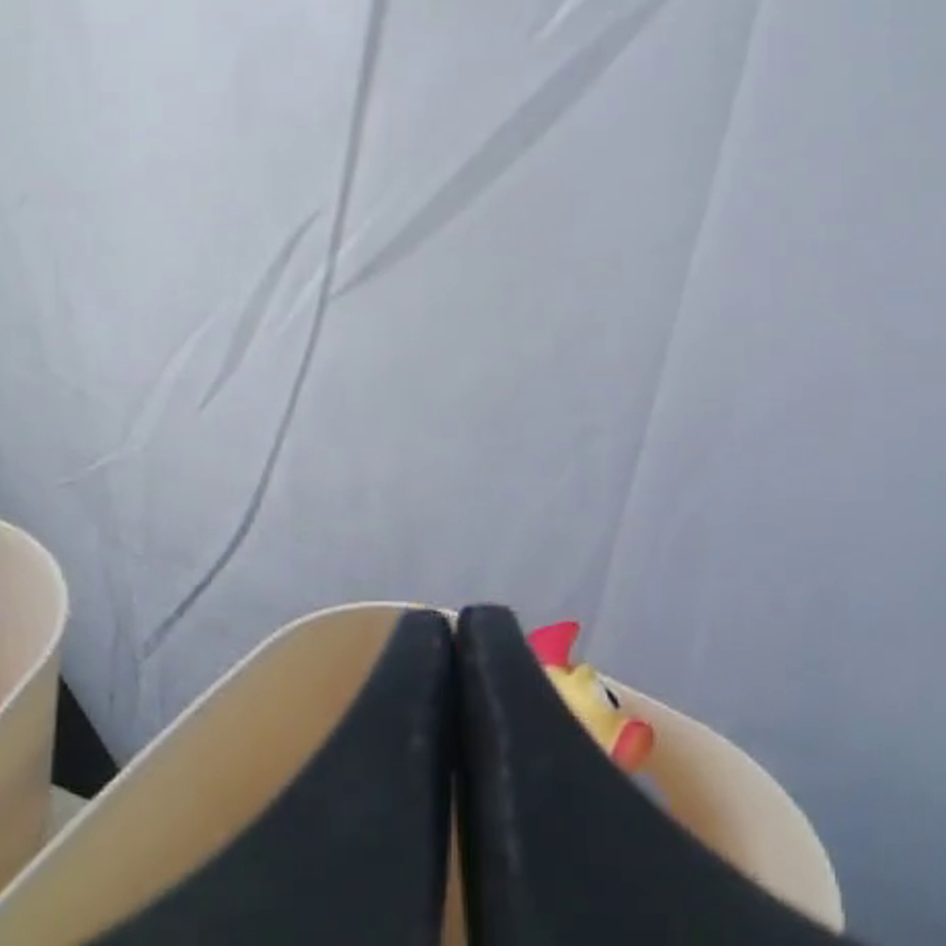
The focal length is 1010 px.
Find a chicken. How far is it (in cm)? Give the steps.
Location: (624, 735)
Endpoints: (545, 627), (642, 762)
Apparent span = √((642 - 545)² + (762 - 627)²) = 166 px
True span ≈ 4.8 cm
Depth = focal length × true span / apparent span = 1010 × 4.8 / 166 = 29.2 cm
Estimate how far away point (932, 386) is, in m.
0.346
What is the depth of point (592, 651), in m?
0.449
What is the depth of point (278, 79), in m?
0.387
